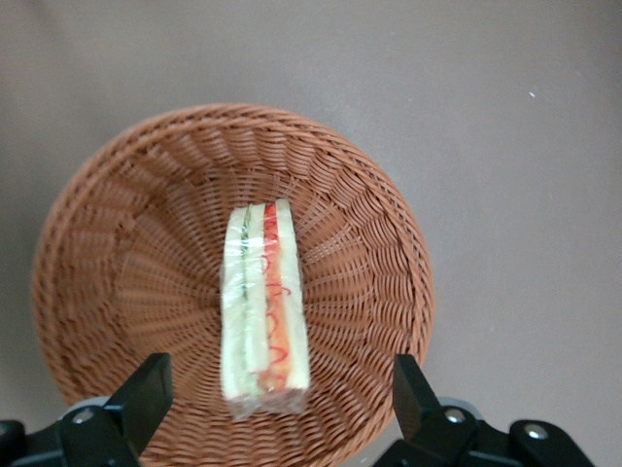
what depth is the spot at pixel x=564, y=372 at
Looking through the camera, the spot at pixel x=564, y=372 is about 342 millimetres away.

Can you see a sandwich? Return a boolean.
true

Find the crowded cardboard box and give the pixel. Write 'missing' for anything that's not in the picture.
missing

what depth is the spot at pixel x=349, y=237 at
The spot at pixel x=349, y=237 sits 313 millimetres from the camera.

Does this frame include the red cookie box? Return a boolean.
false

